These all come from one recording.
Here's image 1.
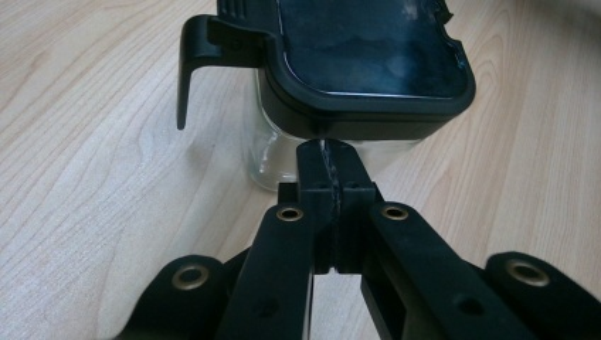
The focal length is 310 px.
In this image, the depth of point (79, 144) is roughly 152 mm.
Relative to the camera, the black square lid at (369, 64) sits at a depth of 89 mm.
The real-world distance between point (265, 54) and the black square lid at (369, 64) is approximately 30 mm.
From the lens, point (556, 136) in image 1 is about 235 mm away.
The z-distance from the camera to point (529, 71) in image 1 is 257 mm.
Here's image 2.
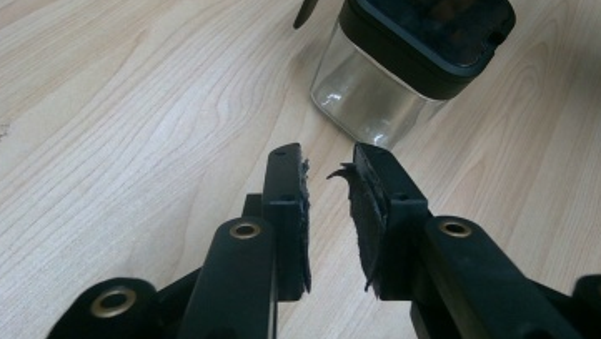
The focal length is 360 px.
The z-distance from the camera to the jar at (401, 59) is 166 mm.
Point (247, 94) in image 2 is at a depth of 235 mm.
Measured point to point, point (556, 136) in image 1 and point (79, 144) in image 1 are 319 mm apart.
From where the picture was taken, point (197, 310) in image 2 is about 55 mm away.
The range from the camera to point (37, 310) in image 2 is 163 mm.
